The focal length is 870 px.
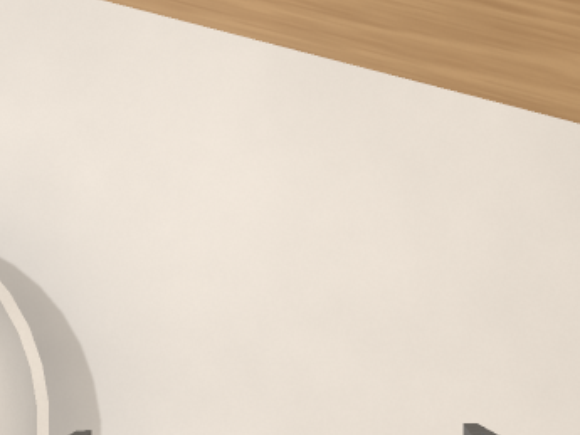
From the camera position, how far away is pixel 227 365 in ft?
0.773

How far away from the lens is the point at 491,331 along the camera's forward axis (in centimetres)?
23.2

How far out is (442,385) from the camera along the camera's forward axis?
0.231 meters

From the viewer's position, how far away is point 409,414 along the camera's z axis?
0.231 metres

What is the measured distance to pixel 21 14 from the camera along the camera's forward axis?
9.95 inches

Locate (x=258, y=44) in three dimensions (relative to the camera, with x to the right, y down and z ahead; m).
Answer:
(-0.009, -0.050, 0.247)

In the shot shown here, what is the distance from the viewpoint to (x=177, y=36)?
24.9 centimetres

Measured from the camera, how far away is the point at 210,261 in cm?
24.0

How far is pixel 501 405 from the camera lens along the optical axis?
23.0 centimetres

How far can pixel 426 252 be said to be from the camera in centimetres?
23.6
